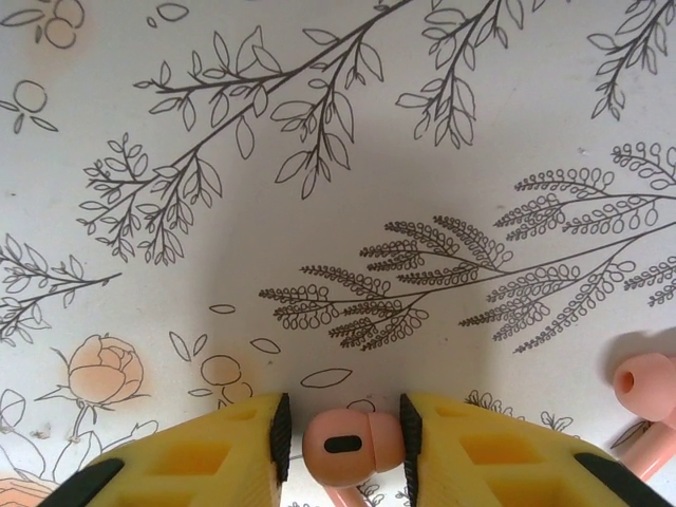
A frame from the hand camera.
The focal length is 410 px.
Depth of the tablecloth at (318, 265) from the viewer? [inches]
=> 3.3 inches
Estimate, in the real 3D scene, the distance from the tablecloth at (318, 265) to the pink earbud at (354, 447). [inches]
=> 1.5 inches
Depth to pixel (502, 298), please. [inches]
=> 3.3 inches
